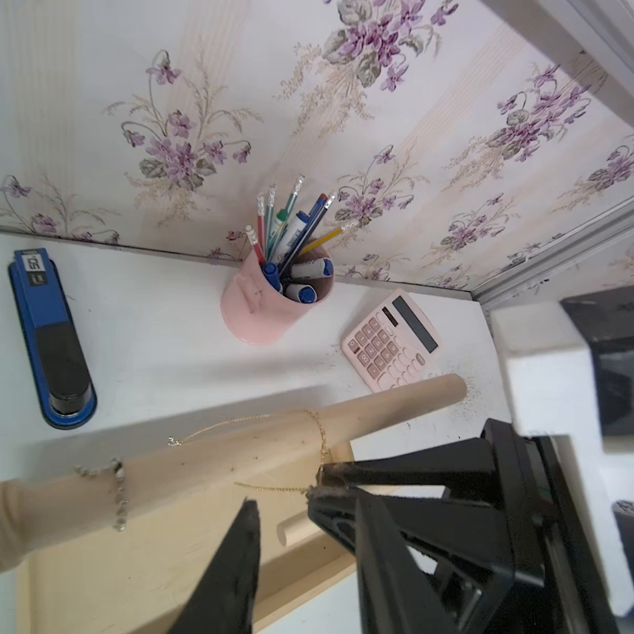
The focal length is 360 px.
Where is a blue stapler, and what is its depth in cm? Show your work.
Location: (68, 401)
Edge pixels: (32, 249), (74, 427)
Apparent span = √((74 - 32)² + (427 - 249)²) = 183 px
Real span ≈ 15.3 cm
Depth = focal length × real span / apparent span = 360 × 15.3 / 183 = 30.1 cm
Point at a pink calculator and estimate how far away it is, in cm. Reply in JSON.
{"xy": [392, 346], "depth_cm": 53.3}
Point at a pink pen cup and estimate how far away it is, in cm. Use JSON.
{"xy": [262, 313], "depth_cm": 37.5}
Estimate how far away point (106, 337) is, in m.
0.357
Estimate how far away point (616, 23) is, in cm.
26.4
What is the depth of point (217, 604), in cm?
6.2
